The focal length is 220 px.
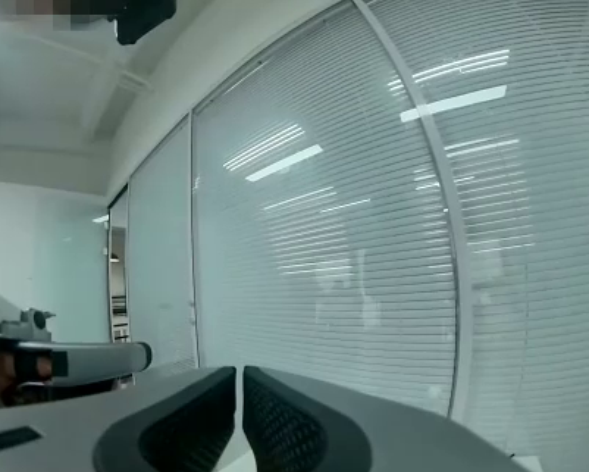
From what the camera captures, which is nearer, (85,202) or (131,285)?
(131,285)

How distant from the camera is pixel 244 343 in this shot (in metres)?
0.82

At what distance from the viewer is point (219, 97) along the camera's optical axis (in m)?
1.11

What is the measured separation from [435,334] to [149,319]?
158.8cm

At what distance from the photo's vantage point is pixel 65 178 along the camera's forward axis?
1.85m

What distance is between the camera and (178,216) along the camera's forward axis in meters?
1.15

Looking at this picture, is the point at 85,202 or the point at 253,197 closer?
the point at 253,197

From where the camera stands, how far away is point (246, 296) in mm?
845

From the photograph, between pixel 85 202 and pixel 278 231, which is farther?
pixel 85 202

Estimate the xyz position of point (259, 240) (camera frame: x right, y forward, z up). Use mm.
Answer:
(-134, 848, -16)

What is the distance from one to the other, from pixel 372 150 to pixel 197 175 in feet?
2.83

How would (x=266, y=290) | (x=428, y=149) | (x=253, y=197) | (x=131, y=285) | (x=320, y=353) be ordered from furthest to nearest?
(x=131, y=285) → (x=253, y=197) → (x=266, y=290) → (x=320, y=353) → (x=428, y=149)

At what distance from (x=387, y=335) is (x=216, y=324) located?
707mm

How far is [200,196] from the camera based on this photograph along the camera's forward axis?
1.06 m

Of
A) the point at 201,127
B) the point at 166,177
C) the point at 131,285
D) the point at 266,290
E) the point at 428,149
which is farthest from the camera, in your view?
the point at 131,285

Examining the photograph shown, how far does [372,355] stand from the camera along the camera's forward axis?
593 mm

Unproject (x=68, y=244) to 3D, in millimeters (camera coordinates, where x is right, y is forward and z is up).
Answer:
(-2595, 1769, -20)

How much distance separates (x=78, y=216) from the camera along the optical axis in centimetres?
191.1

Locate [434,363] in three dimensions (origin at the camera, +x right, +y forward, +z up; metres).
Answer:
(0.388, 0.508, -0.323)

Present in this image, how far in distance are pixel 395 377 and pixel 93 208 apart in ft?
10.64

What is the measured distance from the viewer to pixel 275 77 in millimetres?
918

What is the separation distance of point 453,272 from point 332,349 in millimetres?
408

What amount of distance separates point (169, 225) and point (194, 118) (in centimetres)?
68.1
